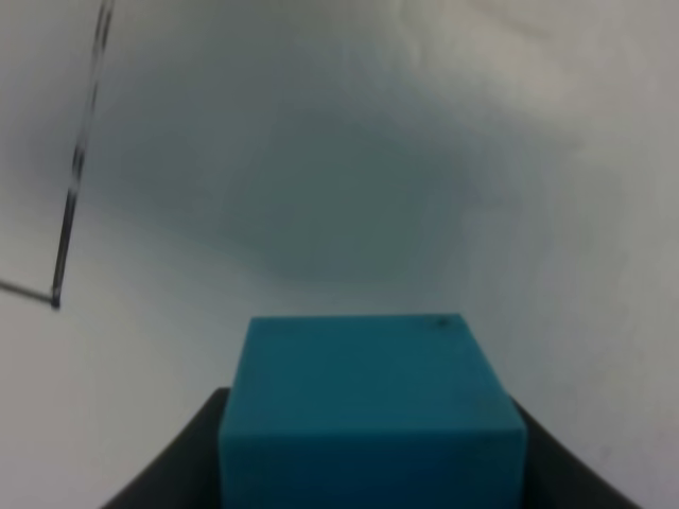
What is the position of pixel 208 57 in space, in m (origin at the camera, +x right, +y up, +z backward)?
(-0.035, 0.051, -0.164)

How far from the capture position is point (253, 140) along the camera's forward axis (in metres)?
0.171

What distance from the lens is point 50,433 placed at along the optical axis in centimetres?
20.8

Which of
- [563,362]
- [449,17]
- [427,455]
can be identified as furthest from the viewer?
[563,362]

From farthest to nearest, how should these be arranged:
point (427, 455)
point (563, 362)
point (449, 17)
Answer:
point (563, 362)
point (449, 17)
point (427, 455)

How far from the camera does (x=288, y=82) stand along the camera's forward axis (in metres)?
0.165

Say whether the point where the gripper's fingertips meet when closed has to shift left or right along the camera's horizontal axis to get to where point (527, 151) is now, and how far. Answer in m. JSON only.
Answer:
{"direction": "right", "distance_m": 0.044}

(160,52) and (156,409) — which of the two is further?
(156,409)

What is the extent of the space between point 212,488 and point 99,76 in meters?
0.118

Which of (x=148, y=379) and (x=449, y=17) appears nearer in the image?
(x=449, y=17)

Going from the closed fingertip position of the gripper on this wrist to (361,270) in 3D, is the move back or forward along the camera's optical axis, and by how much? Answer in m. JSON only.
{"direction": "forward", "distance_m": 0.060}

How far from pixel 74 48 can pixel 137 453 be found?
0.409 ft

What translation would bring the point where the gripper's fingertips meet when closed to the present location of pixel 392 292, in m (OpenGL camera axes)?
(0.010, 0.020, -0.061)

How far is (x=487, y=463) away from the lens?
90 millimetres

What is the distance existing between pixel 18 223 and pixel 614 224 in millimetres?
164

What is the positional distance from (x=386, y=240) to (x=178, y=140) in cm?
6.2

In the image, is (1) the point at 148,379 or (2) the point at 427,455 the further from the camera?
(1) the point at 148,379

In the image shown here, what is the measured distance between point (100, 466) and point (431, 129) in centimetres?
15.1

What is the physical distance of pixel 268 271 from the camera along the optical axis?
0.185 metres

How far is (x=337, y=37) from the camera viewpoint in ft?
0.527

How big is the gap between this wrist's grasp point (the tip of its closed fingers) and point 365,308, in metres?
0.066

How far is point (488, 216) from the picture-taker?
0.175m

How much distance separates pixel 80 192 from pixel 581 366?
0.495ft

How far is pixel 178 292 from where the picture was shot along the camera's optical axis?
7.39 inches

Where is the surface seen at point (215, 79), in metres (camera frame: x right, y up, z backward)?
(-0.033, 0.046, -0.165)

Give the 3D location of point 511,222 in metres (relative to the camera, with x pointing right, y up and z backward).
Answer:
(0.045, 0.010, -0.175)

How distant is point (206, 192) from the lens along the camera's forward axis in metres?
0.176
